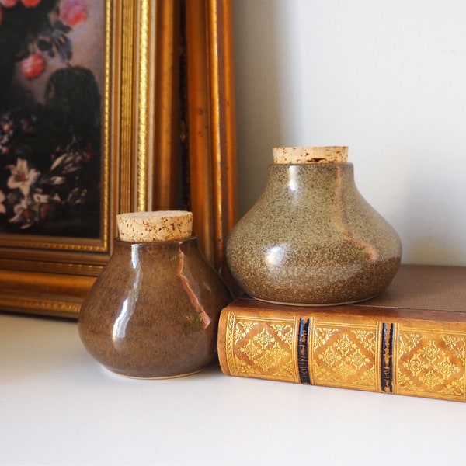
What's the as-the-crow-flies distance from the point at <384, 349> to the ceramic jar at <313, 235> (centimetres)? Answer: Looks like 6.6 centimetres.
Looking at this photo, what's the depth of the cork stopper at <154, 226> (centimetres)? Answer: 48.2 centimetres, roughly.
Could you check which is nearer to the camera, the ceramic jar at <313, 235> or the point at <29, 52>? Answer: The ceramic jar at <313, 235> is nearer.
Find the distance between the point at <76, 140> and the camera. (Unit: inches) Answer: Depth: 22.9 inches.
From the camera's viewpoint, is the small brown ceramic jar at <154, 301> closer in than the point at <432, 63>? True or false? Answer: true
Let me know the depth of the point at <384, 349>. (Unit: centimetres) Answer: 45.4 centimetres or so.
